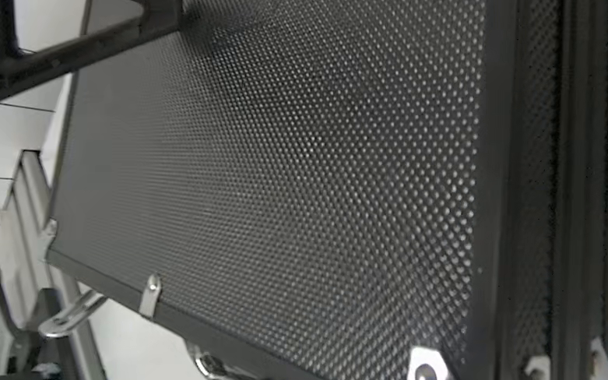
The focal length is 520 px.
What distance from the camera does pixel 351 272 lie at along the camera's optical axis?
135 mm

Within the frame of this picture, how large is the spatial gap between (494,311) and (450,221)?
20 mm

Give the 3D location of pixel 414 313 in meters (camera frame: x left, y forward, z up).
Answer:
(-0.026, 0.119, -0.025)

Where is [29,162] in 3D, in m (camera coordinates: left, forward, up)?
(0.286, 0.626, 0.034)

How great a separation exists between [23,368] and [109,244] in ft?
1.129

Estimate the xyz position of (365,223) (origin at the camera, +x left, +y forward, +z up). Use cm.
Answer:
(-1.6, 13.3, -0.7)

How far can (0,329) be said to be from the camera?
621 mm

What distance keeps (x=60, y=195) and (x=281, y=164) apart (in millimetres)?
186

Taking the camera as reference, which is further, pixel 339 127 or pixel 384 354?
pixel 339 127

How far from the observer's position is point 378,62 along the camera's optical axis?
5.31 inches

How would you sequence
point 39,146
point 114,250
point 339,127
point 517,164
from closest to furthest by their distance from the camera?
point 517,164
point 339,127
point 114,250
point 39,146

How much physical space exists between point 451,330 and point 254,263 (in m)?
0.073

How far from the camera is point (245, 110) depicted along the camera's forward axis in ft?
0.597

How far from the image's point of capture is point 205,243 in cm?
19.0

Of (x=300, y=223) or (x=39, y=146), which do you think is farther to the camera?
(x=39, y=146)

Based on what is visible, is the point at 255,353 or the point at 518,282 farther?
the point at 255,353

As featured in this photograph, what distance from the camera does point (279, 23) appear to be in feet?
0.562

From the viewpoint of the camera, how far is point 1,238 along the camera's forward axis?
2.209 ft

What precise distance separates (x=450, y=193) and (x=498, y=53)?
0.031 meters

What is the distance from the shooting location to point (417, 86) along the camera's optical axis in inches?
4.87

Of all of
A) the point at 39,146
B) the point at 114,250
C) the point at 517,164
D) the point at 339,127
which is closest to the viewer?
the point at 517,164

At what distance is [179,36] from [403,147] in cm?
13.5

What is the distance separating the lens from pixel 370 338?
128 mm
